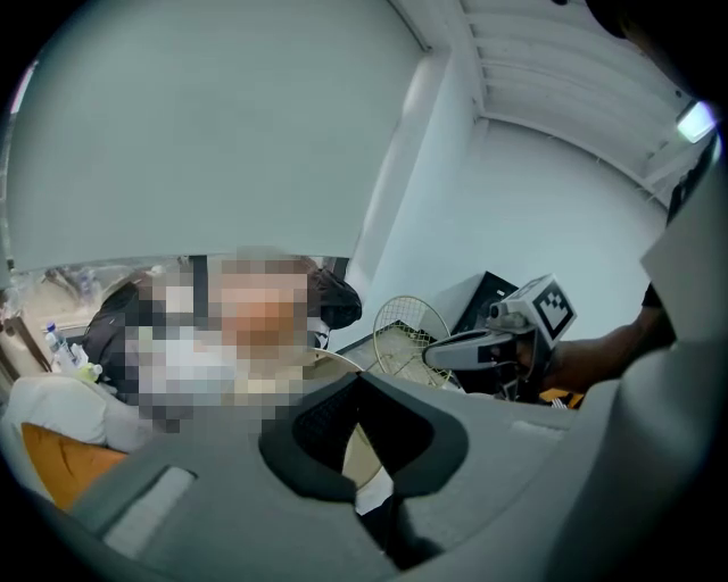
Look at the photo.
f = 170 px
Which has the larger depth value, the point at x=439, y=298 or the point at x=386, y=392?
The point at x=439, y=298
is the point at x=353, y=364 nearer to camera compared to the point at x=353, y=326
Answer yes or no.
Yes
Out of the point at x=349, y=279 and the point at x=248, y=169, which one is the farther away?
The point at x=349, y=279
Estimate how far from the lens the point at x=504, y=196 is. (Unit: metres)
Approx. 1.34m
